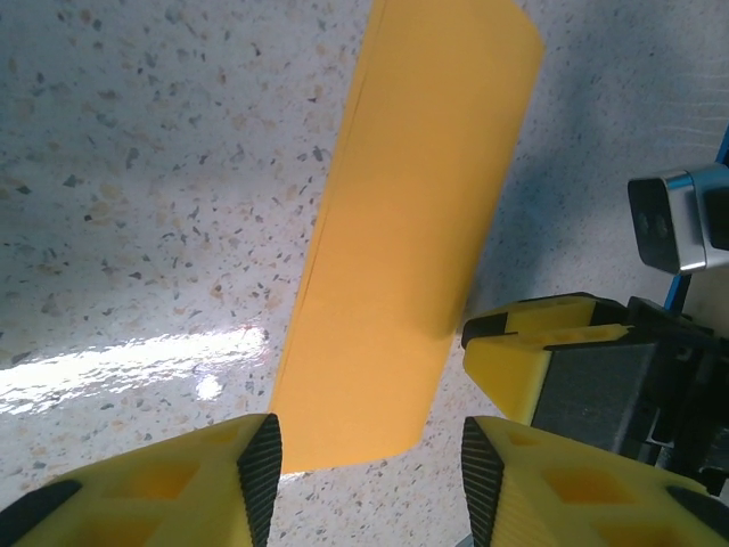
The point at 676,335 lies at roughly 0.159 m from the camera.
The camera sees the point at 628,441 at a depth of 0.165 m.
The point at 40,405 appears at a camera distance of 0.106 m.
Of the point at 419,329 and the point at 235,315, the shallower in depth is the point at 235,315.
